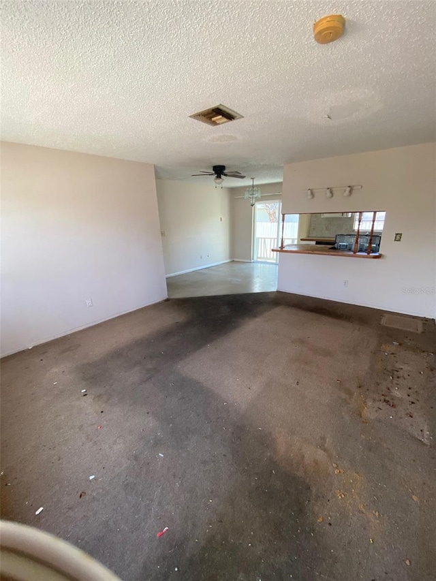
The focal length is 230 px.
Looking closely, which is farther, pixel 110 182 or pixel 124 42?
pixel 110 182

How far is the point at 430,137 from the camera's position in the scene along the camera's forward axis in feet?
9.14

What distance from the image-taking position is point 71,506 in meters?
1.29

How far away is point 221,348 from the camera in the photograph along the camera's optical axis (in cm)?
279

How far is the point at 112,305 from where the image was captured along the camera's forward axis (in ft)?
12.4

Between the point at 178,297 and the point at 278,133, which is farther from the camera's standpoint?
the point at 178,297

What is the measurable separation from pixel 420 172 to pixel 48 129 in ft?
14.5

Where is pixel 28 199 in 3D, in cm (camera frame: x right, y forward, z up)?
(-219, 271, 105)

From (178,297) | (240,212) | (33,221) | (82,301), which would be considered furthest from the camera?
(240,212)

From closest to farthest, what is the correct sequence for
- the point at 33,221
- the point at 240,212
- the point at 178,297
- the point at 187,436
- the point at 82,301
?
the point at 187,436 → the point at 33,221 → the point at 82,301 → the point at 178,297 → the point at 240,212

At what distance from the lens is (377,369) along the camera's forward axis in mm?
2344

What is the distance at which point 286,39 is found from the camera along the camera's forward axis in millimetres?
1177

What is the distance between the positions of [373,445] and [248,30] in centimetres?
249

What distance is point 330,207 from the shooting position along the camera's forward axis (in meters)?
3.95

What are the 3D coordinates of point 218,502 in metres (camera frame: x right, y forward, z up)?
(0.00, 1.28, -1.15)

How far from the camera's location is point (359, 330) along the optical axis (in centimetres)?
313

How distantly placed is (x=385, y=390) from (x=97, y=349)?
3.05m

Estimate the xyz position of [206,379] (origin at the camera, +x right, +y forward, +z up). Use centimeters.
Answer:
(-11, 226, -85)

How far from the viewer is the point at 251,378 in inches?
88.7

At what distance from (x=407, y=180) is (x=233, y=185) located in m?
4.57

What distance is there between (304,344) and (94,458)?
7.55 feet

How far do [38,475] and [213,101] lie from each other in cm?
283

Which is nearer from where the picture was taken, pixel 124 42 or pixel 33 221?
pixel 124 42
